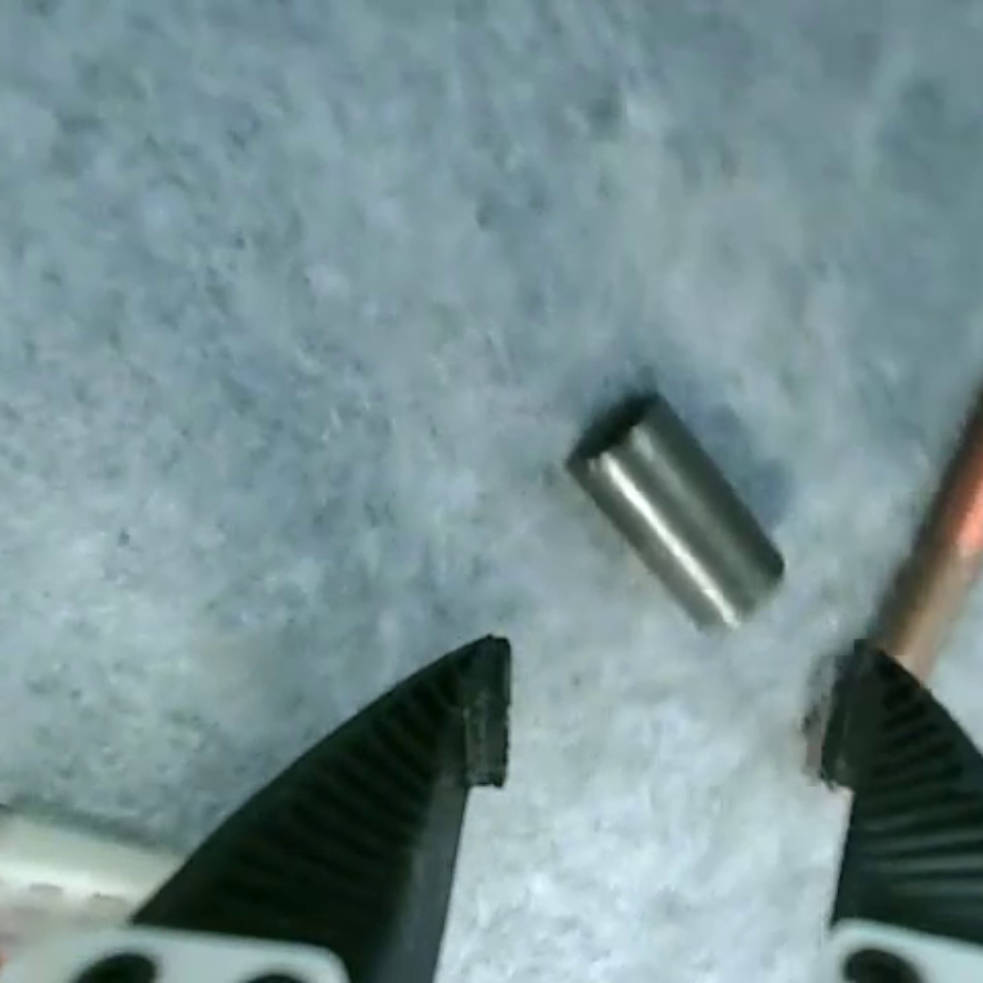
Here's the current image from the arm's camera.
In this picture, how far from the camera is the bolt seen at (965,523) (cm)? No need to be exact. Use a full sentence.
The camera sees the bolt seen at (965,523) at a depth of 14 cm.

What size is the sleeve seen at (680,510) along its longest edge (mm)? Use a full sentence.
The real-world length of the sleeve seen at (680,510) comes to approximately 38 mm.

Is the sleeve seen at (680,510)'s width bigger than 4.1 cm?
No.

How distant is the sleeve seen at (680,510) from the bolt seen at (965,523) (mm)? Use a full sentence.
The straight-line distance between the bolt seen at (965,523) and the sleeve seen at (680,510) is 44 mm.

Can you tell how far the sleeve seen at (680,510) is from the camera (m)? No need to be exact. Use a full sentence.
In camera coordinates, the sleeve seen at (680,510) has a depth of 0.13 m.

